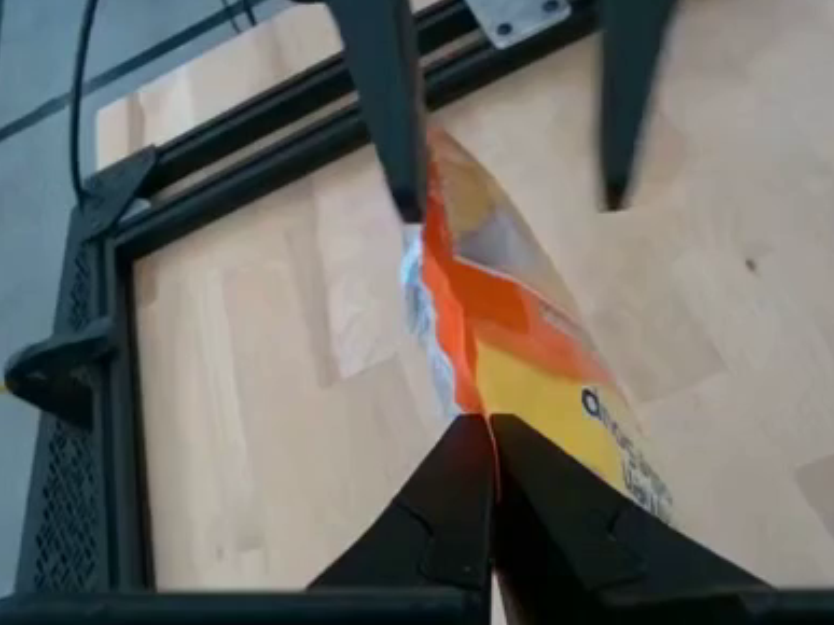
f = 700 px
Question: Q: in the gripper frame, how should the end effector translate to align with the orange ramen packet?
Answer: Right: 0.7 cm; up: 0.8 cm.

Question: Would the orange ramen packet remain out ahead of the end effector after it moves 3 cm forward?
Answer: No.

